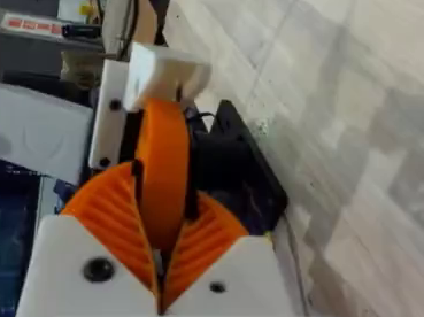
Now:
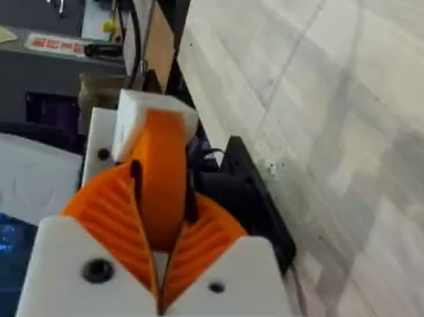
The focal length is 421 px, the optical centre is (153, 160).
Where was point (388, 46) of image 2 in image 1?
out of view
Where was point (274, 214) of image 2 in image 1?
[265, 169]
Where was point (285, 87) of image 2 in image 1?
[277, 48]
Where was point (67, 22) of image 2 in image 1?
[42, 3]
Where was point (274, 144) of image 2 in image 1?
[265, 103]
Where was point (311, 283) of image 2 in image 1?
[302, 228]
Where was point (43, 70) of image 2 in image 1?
[18, 51]
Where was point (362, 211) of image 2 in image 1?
[354, 155]
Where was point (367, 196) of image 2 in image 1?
[359, 141]
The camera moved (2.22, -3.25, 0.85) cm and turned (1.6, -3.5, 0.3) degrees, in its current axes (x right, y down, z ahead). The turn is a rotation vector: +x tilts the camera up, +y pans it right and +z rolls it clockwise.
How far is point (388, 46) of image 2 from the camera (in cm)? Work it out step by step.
In image 1: out of view, so can't triangulate
Depth by eye ≈ 28.8 cm
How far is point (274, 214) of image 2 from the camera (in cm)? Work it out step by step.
In image 1: (265, 169)
Lens distortion: small
With the camera's turn undone = (265, 169) rotated by (-1.6, 3.5, -0.3) degrees = (293, 180)
Parallax in y = 180 - 214 = -34 px
Pixels from centre = 180 - 160 = 20 px
Depth = (focal length · move down - pixels from centre · move ahead) / parallax = (421 · (-3.25) - 20 · 0.85) / (-34) = (-1368.25 - 17) / (-34) = -1385.25 / (-34) = 40.7 cm
